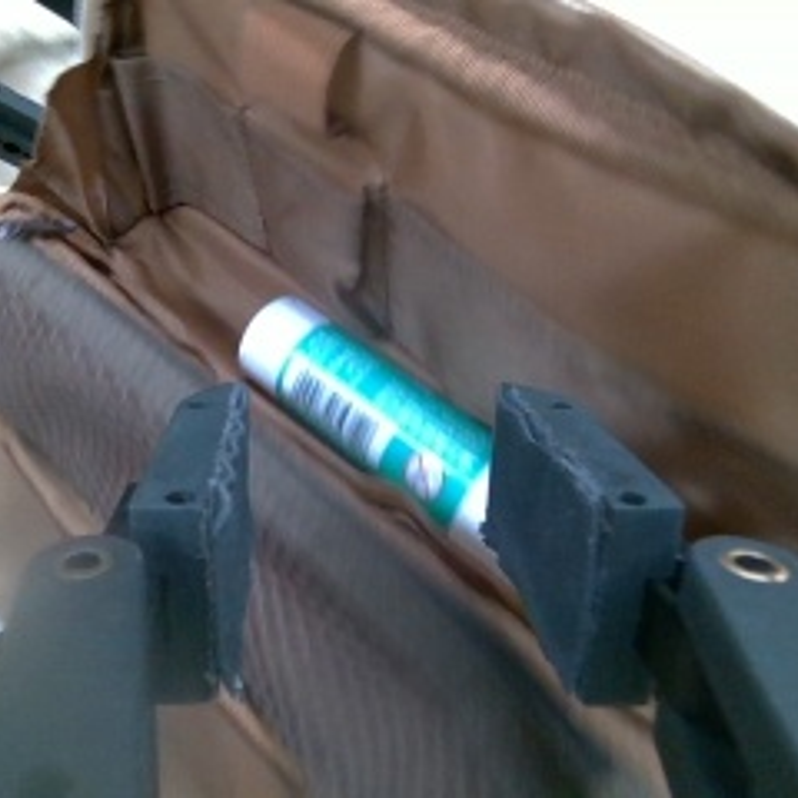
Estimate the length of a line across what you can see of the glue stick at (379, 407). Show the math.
Actual span ≈ 2.5 cm
Endpoints: (346, 454), (404, 373)
Span in the image = √((404 − 346)² + (454 − 373)²) = 100 px
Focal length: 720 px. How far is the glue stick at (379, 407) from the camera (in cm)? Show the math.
Depth = focal length × actual span ÷ span in the image = 720 × 2.5 ÷ 100 = 18.0 cm
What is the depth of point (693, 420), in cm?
12.3
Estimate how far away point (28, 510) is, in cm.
19.1
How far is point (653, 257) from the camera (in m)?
0.125
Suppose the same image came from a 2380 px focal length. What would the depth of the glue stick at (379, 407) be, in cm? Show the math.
Depth = focal length × actual span ÷ span in the image = 2380 × 2.5 ÷ 100 = 59.5 cm
